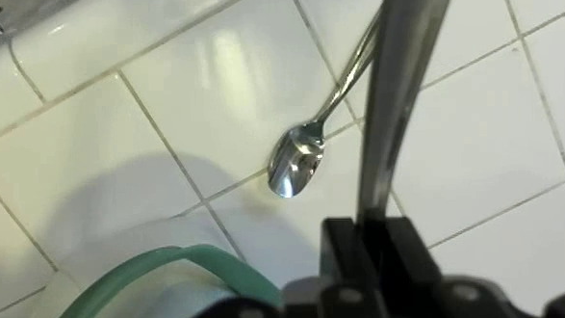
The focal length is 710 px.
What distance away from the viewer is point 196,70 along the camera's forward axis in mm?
427

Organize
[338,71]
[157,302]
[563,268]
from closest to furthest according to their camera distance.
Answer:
[157,302] → [338,71] → [563,268]

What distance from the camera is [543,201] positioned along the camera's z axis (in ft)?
1.63

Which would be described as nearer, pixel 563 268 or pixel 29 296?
pixel 29 296

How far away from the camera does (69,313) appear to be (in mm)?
304

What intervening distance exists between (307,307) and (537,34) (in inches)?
14.25

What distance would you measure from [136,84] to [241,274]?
0.13 meters

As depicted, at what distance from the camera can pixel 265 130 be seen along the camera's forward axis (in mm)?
448

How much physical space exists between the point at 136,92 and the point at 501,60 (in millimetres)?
227

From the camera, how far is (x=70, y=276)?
1.497 ft

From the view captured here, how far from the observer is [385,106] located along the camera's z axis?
153mm

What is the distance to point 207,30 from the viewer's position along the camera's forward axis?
1.369ft

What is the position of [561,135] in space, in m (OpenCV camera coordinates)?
(0.183, -0.015, 0.477)

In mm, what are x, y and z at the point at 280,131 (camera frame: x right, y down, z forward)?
(-2, -17, 449)

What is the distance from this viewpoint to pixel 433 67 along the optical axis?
0.45 metres

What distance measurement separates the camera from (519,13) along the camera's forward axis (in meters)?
0.44

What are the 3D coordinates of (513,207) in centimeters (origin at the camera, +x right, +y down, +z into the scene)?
(15.9, 3.4, 49.7)

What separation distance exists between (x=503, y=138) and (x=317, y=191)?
0.13 m

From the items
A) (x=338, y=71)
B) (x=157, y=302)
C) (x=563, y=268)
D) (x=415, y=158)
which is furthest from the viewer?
(x=563, y=268)

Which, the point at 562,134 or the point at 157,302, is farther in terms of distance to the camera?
the point at 562,134

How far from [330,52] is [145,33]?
0.11 meters

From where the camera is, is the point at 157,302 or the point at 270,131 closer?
the point at 157,302

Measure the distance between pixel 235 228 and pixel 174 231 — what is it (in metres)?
0.04
